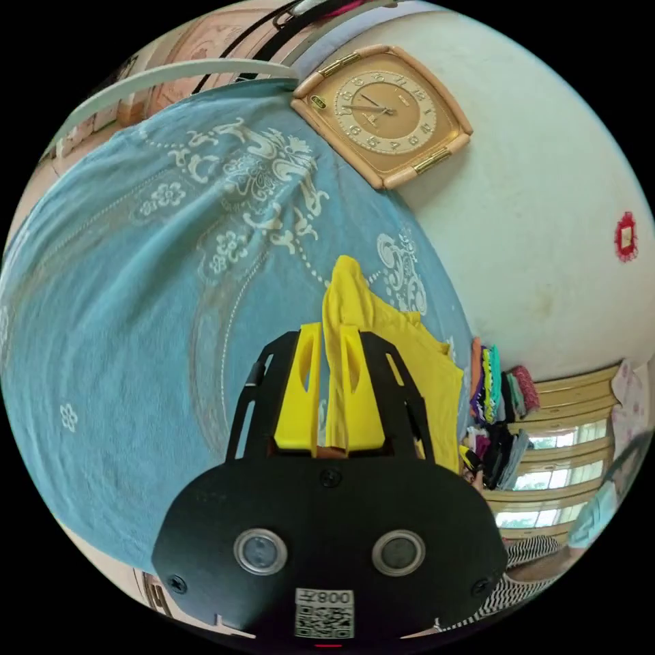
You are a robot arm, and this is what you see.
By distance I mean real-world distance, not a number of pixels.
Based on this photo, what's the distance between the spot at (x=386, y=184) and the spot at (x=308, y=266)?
487 millimetres
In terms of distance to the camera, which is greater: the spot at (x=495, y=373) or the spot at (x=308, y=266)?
the spot at (x=495, y=373)
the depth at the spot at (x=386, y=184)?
514 millimetres
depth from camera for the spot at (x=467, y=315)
1138 millimetres
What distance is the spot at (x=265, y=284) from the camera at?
263 millimetres
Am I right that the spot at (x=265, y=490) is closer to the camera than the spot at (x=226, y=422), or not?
yes
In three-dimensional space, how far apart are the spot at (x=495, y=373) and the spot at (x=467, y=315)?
469 millimetres
